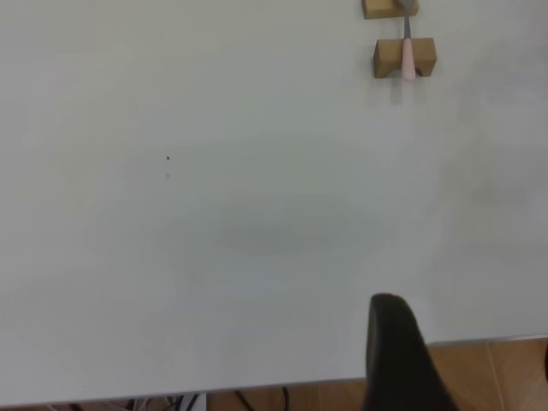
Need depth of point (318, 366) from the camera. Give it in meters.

It's roughly 0.453 m from the lens.

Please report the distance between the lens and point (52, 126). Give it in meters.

I'd estimate 0.560 m.

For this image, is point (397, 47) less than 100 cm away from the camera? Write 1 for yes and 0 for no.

1

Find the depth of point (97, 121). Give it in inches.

Close to 22.1 in.

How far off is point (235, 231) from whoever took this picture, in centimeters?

I'd estimate 50.6 cm.

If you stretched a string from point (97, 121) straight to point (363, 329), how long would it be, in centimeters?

Close to 34.9 cm.

